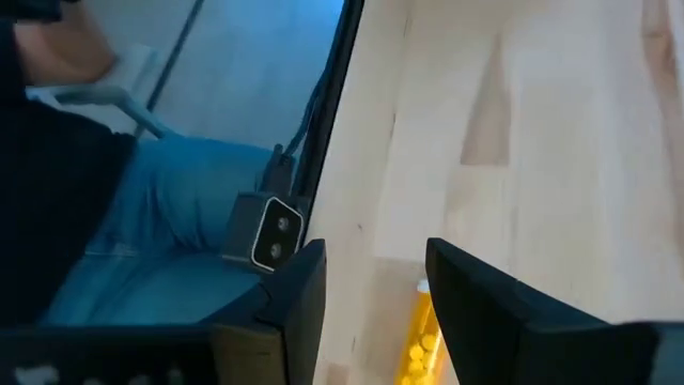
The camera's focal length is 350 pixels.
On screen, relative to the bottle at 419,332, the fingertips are higher.
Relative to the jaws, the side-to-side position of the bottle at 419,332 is 3 cm right.
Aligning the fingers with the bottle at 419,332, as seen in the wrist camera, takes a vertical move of 9 cm down.
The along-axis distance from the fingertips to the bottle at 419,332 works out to 6 cm.
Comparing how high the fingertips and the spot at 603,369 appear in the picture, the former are higher.
